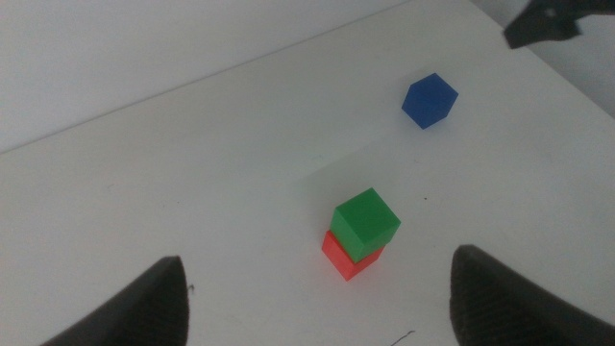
The straight-line distance between the gripper tips and the green cube at (366, 224) is 12.4 inches.
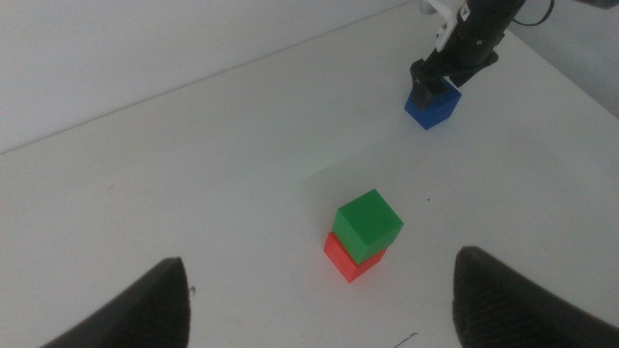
The straight-line distance between the gripper tips and the green cube at (368, 223) is 12.4 inches.
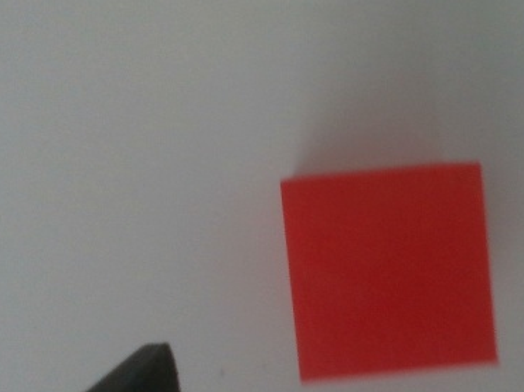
The straight-line distance between the gripper tips and the red cube at (384, 225) is 1.9 inches.
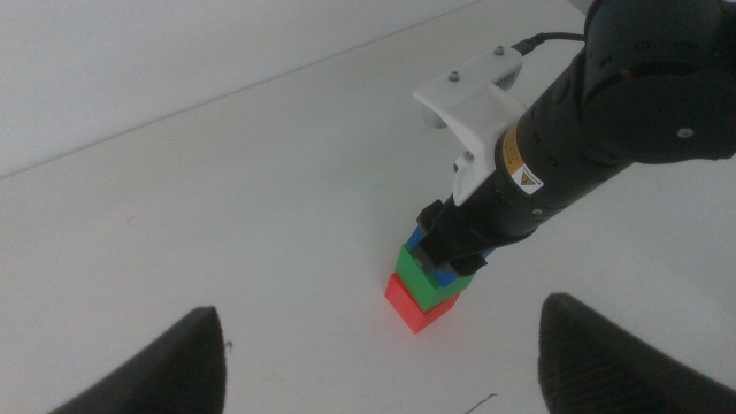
The straight-line distance between the gripper tips and the green cube at (428, 292) is 12.6 inches.
